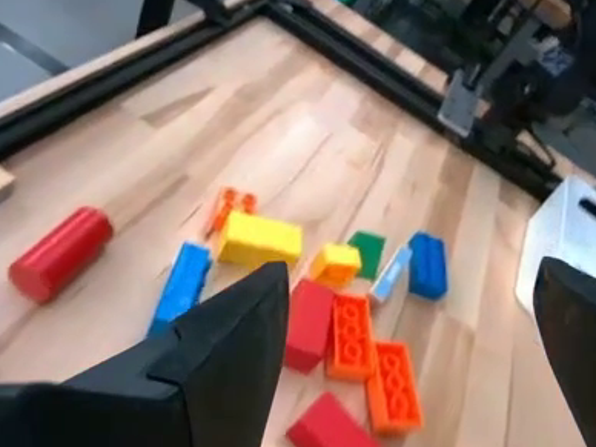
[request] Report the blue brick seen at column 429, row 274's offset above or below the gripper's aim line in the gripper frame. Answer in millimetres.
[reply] 173mm down
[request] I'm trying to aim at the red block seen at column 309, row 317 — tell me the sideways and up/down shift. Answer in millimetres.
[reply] 51mm to the left; 150mm down
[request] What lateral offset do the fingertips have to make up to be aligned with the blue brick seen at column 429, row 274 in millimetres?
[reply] 51mm to the right
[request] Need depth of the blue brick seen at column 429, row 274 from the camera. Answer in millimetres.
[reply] 475mm
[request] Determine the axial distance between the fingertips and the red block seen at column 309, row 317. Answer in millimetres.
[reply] 218mm
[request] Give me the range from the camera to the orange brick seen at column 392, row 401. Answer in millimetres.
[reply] 361mm
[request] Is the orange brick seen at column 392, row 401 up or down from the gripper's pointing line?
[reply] down
